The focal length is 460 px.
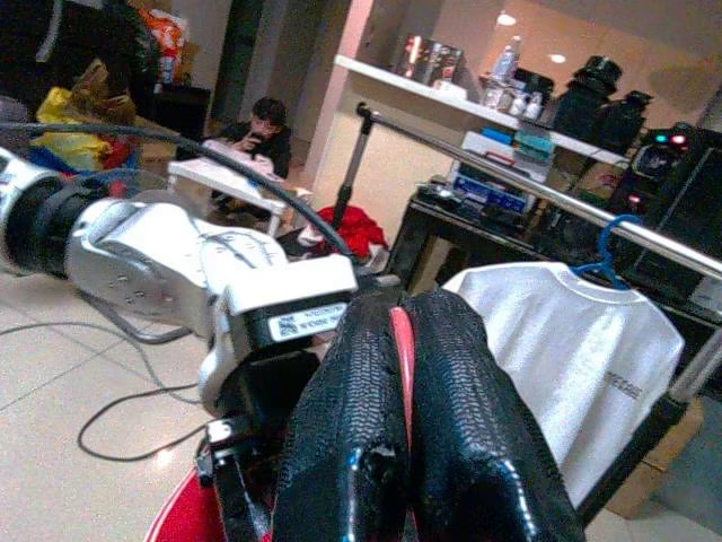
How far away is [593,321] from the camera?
61.8cm

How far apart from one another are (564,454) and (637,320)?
8.48 inches

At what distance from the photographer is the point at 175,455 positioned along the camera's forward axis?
1085 millimetres

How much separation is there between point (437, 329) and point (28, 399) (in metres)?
1.367

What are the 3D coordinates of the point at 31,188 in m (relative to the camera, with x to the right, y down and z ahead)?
(-0.197, -0.045, 0.268)

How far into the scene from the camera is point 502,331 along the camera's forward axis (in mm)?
630

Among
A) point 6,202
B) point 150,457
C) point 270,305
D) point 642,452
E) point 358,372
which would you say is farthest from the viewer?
point 150,457

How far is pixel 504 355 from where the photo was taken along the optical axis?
0.637 m

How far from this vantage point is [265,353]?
0.161m

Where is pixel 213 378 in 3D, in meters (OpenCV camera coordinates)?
(-0.062, 0.048, 0.189)

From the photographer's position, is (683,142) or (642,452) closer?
(642,452)

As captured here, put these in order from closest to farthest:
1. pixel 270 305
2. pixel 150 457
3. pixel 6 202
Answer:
pixel 270 305 → pixel 6 202 → pixel 150 457

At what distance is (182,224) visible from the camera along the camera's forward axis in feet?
0.869

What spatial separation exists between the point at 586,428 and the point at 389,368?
2.270ft

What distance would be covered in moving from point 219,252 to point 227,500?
134mm

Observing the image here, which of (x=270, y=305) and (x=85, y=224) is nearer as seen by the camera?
(x=270, y=305)

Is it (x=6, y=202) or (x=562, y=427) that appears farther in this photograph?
(x=562, y=427)

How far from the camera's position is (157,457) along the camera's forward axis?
1.067 m

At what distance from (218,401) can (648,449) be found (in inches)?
23.30

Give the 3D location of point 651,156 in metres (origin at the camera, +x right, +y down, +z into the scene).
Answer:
(0.872, -0.321, 1.339)

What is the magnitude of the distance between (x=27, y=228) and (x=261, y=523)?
0.228 metres

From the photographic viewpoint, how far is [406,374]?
6.9 cm

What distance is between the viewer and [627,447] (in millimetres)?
585
